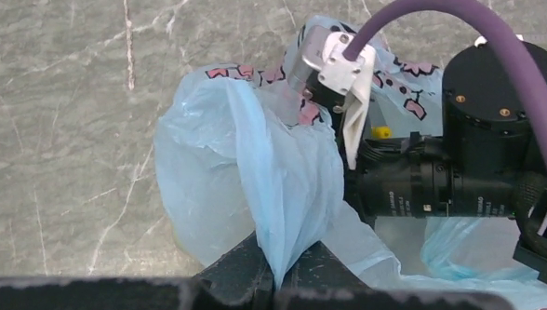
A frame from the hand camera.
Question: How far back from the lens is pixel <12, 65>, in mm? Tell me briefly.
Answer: Around 406 mm.

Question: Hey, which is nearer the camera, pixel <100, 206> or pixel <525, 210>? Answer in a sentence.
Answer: The closer one is pixel <525, 210>.

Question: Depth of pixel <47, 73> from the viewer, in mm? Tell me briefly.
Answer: Somewhere near 409 mm.

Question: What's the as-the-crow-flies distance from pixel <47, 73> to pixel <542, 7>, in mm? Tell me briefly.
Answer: ~629 mm

